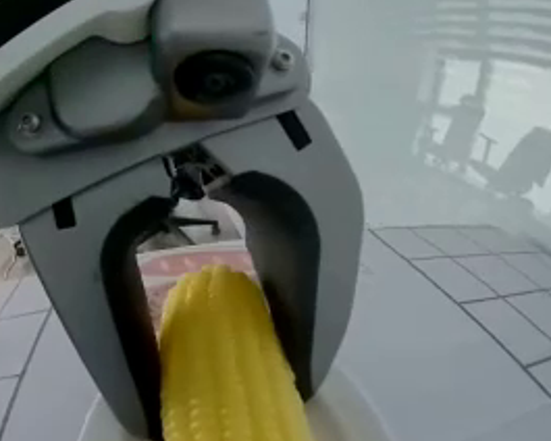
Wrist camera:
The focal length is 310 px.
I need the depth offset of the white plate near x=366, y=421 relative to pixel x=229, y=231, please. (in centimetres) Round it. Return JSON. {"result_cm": -192}
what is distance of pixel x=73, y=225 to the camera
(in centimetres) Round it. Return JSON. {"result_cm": 8}
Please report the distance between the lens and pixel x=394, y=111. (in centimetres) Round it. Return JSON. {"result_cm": 63}
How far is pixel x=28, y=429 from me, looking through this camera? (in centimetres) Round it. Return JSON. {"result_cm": 10}
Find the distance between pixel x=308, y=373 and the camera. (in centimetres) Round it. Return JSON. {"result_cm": 10}
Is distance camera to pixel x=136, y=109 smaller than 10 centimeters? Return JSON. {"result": true}
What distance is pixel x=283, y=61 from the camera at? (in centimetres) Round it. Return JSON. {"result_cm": 9}
